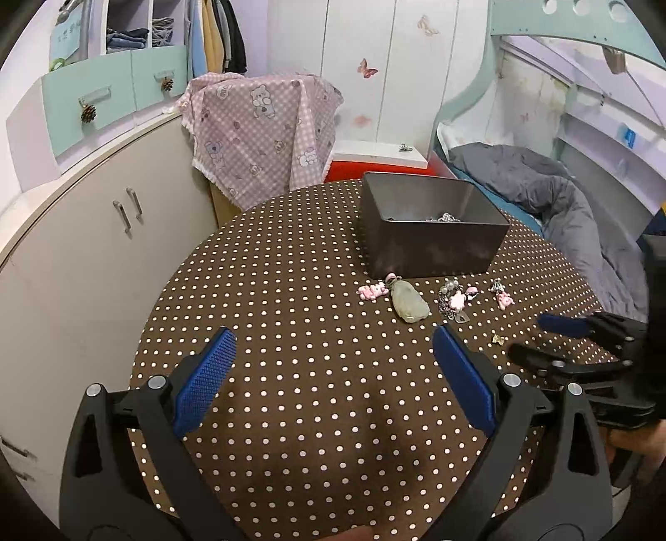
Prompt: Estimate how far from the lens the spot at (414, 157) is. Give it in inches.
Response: That's 54.5 in.

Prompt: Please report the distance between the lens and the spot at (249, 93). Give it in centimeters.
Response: It's 75.4 cm away.

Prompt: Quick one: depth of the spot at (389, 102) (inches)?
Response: The camera is 54.2 in from the spot at (389, 102).

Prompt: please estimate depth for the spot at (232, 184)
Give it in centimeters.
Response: 97.6 cm.

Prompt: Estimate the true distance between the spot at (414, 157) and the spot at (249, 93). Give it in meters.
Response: The distance is about 0.997 m.

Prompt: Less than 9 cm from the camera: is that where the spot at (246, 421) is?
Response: No.

